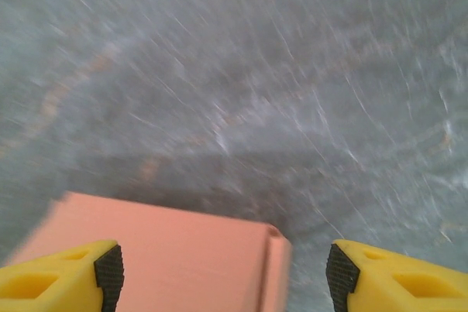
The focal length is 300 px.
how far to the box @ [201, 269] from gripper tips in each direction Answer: Move 11 mm to the left, 50 mm down and 37 mm forward.
